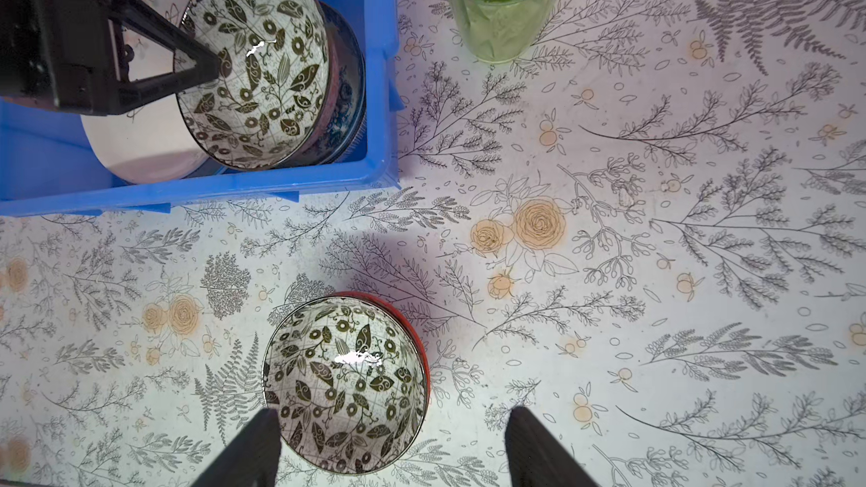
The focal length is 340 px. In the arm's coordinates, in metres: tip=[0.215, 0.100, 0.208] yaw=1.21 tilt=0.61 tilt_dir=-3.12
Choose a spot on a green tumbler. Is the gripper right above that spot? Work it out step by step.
Green tumbler: at (501, 5)
Going straight down, the gripper lands at: (450, 322)
Offset right in the picture: about 0.042 m
Offset up in the picture: about 0.189 m
Picture right, in the arm's axes = (cos(yaw), sin(yaw)) = (cos(1.21), sin(1.21)) = (0.353, 0.936)
Picture up, in the arm's axes = (-sin(yaw), cos(yaw)) = (-0.936, 0.353)
Move = offset right * picture right + offset up * picture up = 0.042 * (0.353, 0.936) + 0.189 * (-0.936, 0.353) = (-0.162, 0.106) m
Target = tip + move = (0.215, 0.100) + (-0.162, 0.106) = (0.053, 0.206) m
Length of the move = sqrt((-0.162)^2 + 0.106^2) = 0.194 m
Lined up (within 0.02 m)? 0.194 >= 0.02, so no
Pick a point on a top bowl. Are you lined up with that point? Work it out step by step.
Top bowl: at (261, 62)
Going straight down, the gripper lands at: (450, 322)
Offset right in the picture: about -0.130 m
Offset up in the picture: about 0.188 m
Picture right, in the arm's axes = (cos(yaw), sin(yaw)) = (cos(1.21), sin(1.21)) = (0.353, 0.936)
Picture up, in the arm's axes = (-sin(yaw), cos(yaw)) = (-0.936, 0.353)
Move = offset right * picture right + offset up * picture up = -0.130 * (0.353, 0.936) + 0.188 * (-0.936, 0.353) = (-0.222, -0.055) m
Target = tip + move = (0.215, 0.100) + (-0.222, -0.055) = (-0.007, 0.045) m
Length of the move = sqrt((-0.222)^2 + (-0.055)^2) = 0.229 m
Lined up (within 0.02 m)? 0.229 >= 0.02, so no
